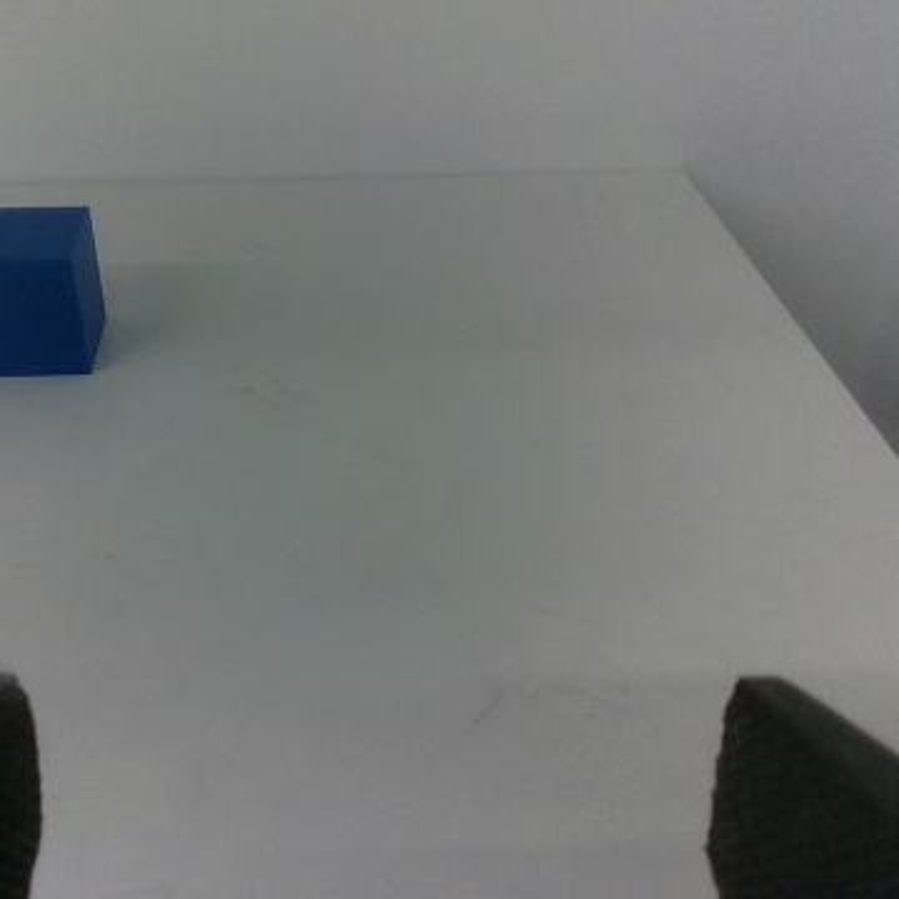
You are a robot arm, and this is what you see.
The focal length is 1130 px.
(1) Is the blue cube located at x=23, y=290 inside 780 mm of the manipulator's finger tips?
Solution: Yes
